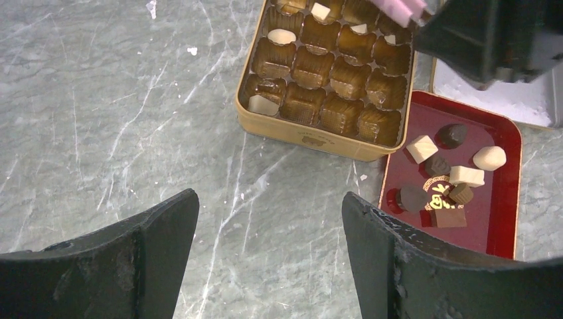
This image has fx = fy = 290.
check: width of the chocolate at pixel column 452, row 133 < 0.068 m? Yep.
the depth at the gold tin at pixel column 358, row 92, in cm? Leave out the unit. 34
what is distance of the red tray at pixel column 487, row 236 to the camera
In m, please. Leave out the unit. 0.35
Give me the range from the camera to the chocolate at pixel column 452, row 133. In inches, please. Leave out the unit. 14
